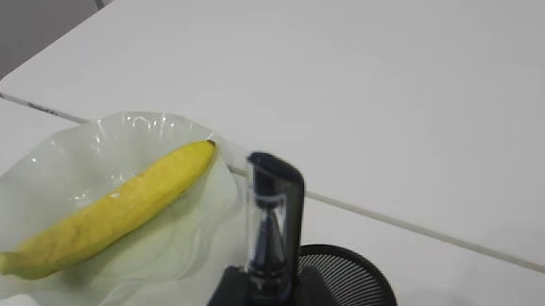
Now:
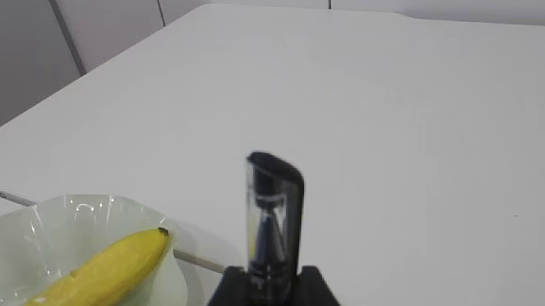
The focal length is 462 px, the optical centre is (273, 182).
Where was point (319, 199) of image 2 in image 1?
[341, 121]
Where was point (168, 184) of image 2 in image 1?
[205, 106]
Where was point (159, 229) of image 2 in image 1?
[207, 141]
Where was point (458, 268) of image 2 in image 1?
[459, 179]
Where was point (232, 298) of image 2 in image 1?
on the gripper
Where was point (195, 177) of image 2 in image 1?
[229, 100]
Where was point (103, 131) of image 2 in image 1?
[140, 57]
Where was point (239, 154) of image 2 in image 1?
[268, 80]
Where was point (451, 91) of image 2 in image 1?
[466, 23]
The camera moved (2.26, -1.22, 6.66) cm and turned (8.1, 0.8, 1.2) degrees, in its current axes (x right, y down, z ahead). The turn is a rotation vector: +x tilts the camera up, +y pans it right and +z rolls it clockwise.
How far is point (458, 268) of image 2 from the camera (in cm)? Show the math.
Same point in image 1: (459, 179)
Lens distortion: small
Corrected for the turn = (459, 179) rotated by (-8.1, -0.8, -1.2) degrees = (454, 241)
Shift in y = 241 − 268 = -27 px
Pixels from centre = 241 − 182 = 59 px
Depth = (focal length × move down − pixels from centre × move ahead) / shift = (462 × (-1.22) − 59 × 6.66) / (-27) = (-563.64 − 392.94) / (-27) = -956.58 / (-27) = 35.4 cm
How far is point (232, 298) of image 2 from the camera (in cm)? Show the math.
Same point in image 1: it moves with the camera, so can't triangulate
Estimated depth ≈ 9.5 cm
